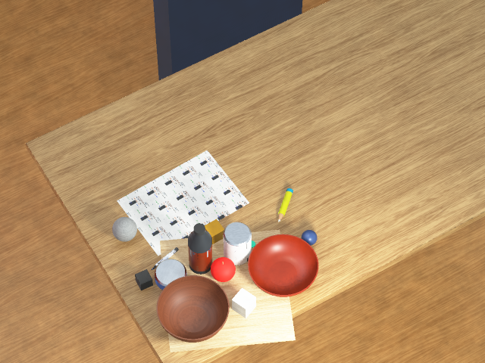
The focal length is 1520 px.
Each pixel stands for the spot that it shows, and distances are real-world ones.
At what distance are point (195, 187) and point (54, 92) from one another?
146.7 cm

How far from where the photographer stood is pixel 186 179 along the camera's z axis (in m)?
4.208

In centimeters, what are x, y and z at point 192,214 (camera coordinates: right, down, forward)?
(-13.5, 9.0, 414.8)

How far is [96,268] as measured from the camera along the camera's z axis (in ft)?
16.810

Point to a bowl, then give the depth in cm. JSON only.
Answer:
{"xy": [283, 265], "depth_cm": 405.8}

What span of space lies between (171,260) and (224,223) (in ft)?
0.649

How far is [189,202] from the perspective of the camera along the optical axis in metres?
4.168

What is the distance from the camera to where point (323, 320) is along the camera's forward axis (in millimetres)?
5022

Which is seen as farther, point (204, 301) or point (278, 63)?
point (278, 63)

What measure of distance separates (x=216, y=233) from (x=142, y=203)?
238 millimetres

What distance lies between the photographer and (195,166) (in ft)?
13.879

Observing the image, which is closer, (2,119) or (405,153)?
(405,153)

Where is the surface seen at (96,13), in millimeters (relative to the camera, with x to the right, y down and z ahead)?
(-547, -632, 5709)

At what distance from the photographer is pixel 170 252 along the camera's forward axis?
4071 mm

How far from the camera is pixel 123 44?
18.475ft

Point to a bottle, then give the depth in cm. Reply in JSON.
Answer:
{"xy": [200, 249], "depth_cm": 393.7}

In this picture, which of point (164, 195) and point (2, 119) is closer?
point (164, 195)

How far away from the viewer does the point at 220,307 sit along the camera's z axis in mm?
3965

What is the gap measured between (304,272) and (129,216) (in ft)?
1.650
